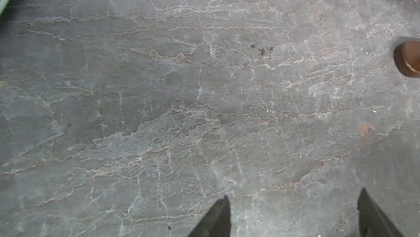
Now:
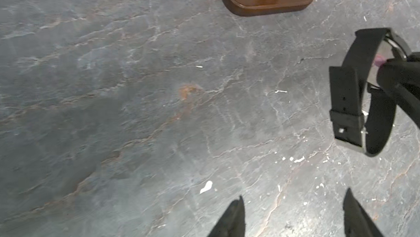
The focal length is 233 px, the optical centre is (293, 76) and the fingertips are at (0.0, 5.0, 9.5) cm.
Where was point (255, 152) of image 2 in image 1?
[405, 196]
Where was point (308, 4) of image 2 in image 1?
out of view
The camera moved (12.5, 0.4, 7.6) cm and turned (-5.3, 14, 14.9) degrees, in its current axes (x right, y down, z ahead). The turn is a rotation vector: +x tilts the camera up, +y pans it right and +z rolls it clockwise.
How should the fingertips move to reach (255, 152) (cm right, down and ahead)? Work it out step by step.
Match in image 1: (405, 196)
Lens distortion: small
With the camera's turn undone = (405, 196) rotated by (5.3, -14, -14.9) degrees = (360, 139)
Parallax in x = 360 - 255 = 105 px
Pixels from centre = 360 - 293 = 67 px
Depth = (focal length * move right - pixels from centre * move ahead) / parallax = (233 * 12.5 - 67 * 7.6) / 105 = (2912.5 - 509.2) / 105 = 2403.3 / 105 = 22.9 cm
Right of the camera ~ -3.7 cm
Down from the camera ~ 7.0 cm
From the fingertips = (right, down, depth) - fingertips = (-3.7, 7.0, 22.9) - (0.0, 5.0, 9.5) = (-3.7, 2.0, 13.4) cm
Would closing now pinch that exact spot? no
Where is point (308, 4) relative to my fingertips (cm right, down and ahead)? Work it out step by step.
Match in image 1: out of view, so can't triangulate
Depth by eye ~ 30.8 cm
Right of the camera ~ 2.1 cm
Down from the camera ~ -8.9 cm
From the fingertips = (right, down, depth) - fingertips = (2.1, -8.9, 30.8) - (0.0, 5.0, 9.5) = (2.1, -13.9, 21.3) cm
Would closing now pinch that exact spot? no
